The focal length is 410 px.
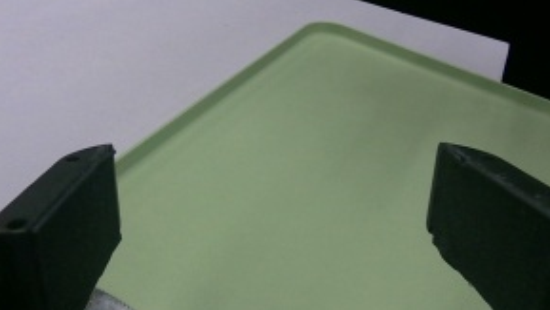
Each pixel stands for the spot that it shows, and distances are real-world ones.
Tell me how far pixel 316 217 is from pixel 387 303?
0.06 metres

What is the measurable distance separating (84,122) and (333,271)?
224 millimetres

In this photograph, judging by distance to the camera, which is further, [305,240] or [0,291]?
[305,240]

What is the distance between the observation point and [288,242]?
25.0 centimetres

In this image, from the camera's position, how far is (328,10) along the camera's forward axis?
50.9 centimetres

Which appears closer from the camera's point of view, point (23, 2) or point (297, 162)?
point (297, 162)

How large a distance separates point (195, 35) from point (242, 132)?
6.95 inches

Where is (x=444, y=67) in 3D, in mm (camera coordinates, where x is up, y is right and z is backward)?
(85, 163, -411)

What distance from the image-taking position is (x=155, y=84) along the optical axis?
1.211ft

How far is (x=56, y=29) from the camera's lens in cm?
43.0

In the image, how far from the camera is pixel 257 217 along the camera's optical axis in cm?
26.1

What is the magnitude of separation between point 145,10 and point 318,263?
38.0 cm

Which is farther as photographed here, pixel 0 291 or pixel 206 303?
pixel 206 303

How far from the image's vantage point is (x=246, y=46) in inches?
16.98

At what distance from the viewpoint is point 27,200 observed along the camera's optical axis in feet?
0.23

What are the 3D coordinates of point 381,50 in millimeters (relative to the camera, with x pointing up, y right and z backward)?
(109, 110, -436)

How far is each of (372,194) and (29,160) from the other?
0.24 m

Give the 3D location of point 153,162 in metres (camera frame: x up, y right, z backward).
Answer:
(-0.005, -0.086, -0.287)

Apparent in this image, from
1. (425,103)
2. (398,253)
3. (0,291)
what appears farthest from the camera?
(425,103)

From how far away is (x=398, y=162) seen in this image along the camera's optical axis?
1.015 feet

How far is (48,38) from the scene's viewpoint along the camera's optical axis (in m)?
0.41

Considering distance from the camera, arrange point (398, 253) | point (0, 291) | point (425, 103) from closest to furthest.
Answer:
1. point (0, 291)
2. point (398, 253)
3. point (425, 103)

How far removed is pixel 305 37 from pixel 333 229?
0.25 m
